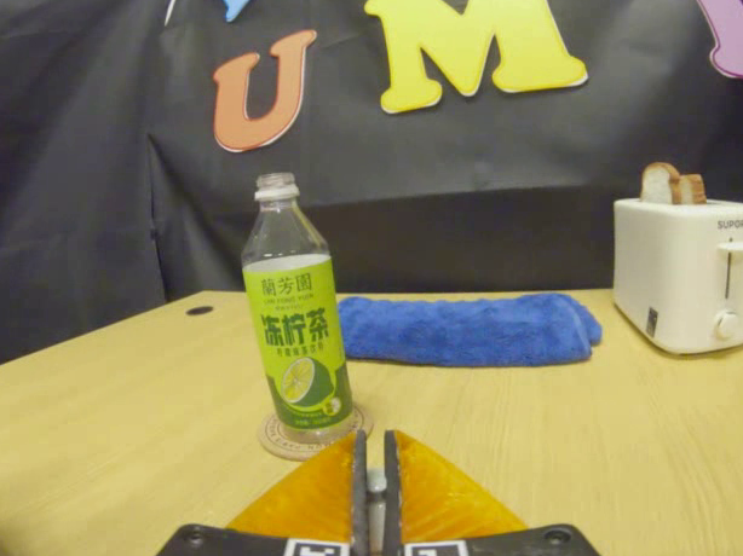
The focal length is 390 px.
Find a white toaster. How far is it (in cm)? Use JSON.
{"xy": [689, 274], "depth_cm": 26.8}
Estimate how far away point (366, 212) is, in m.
0.636
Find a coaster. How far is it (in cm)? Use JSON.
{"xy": [281, 444], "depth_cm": 25.3}
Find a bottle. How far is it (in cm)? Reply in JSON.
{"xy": [297, 320], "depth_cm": 23.8}
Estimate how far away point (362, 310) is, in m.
0.541
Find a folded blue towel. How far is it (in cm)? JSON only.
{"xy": [470, 329], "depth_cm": 42.3}
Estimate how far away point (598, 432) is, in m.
0.220
